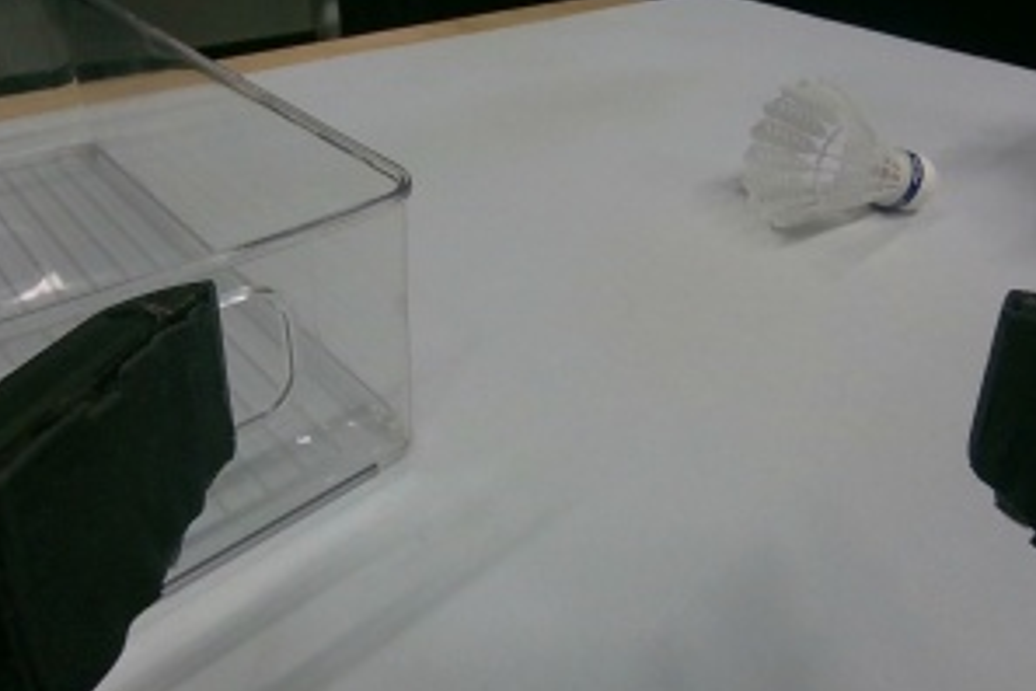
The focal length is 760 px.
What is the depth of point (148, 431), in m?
0.073
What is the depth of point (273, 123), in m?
0.197
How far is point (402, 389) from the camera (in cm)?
18.8
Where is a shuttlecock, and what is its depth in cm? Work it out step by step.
Location: (828, 158)
Opposite edges: (782, 229), (867, 123)
Size in pixels = √((867 - 782)² + (229 - 123)²) = 136 px
Actual size ≈ 5.4 cm
Distance = focal length · actual size / size in pixels = 760 · 5.4 / 136 = 30.2 cm
